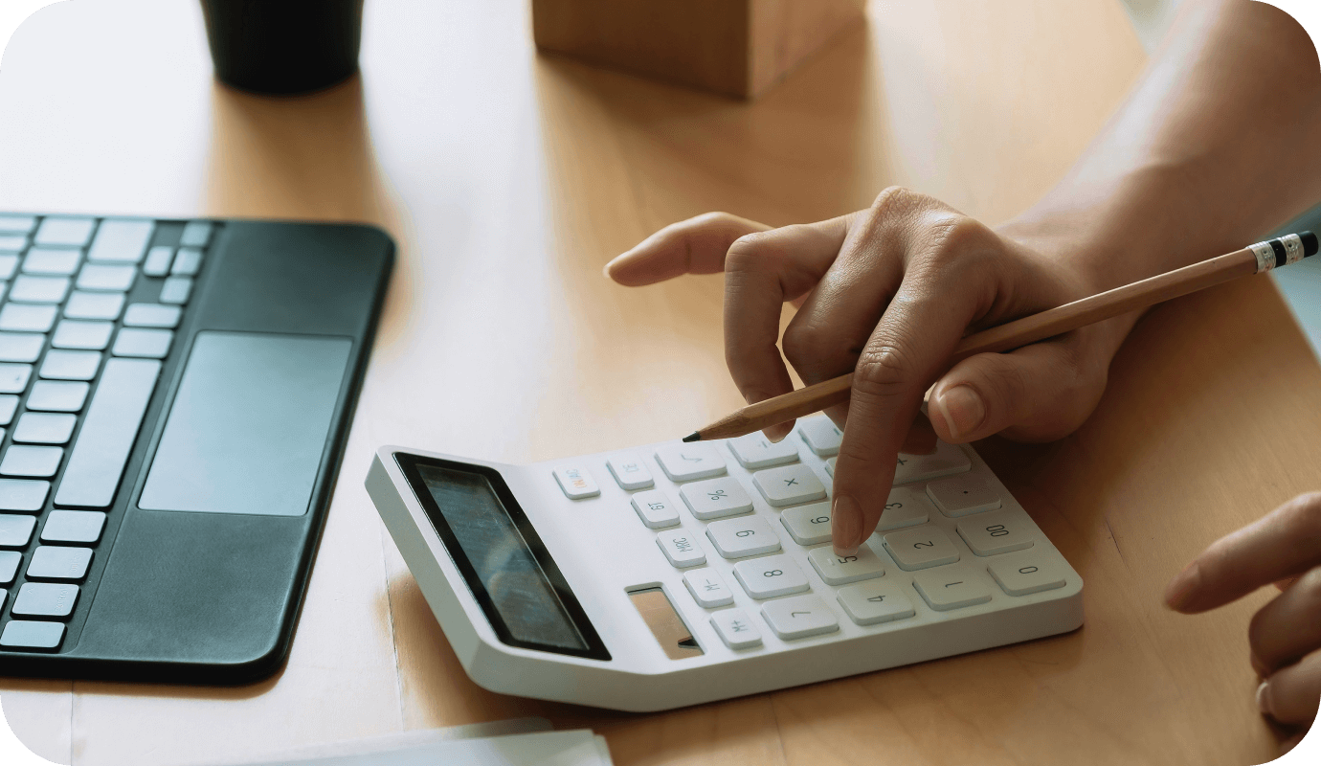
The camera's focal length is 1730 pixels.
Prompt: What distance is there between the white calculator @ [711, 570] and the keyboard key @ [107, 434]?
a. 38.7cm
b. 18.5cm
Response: b

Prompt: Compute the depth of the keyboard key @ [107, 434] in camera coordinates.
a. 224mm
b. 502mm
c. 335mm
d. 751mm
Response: b

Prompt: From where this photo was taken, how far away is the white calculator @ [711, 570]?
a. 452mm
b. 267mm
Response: a

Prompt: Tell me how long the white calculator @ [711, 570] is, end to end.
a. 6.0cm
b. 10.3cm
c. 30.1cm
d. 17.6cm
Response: d

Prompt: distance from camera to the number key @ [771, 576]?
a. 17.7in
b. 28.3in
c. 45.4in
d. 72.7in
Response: a

